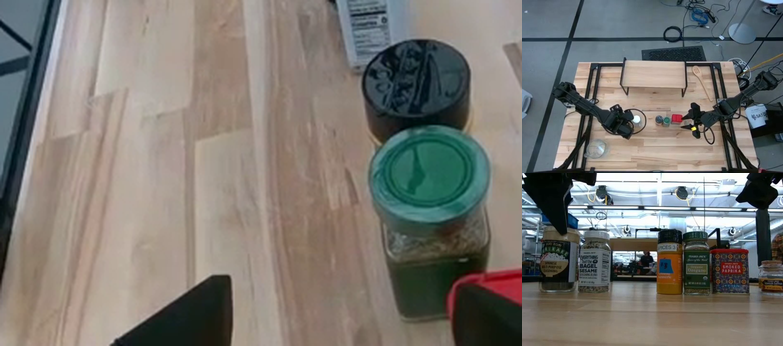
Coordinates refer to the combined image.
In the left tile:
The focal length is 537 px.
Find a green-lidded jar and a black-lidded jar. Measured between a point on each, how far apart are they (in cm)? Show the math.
Green-lidded jar: pixel (430, 216), depth ≈ 19.2 cm
Black-lidded jar: pixel (415, 84), depth ≈ 21.9 cm
Offset in the image plane ≈ 5.4 cm
Depth offset = 21.9 − 19.2 = 2.7 cm
Distance = √(offset in the image plane² + depth offset²) = √(5.4² + 2.7²) = 6.0 cm
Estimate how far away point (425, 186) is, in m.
0.198
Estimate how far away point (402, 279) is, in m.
0.232
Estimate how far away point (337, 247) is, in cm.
31.5
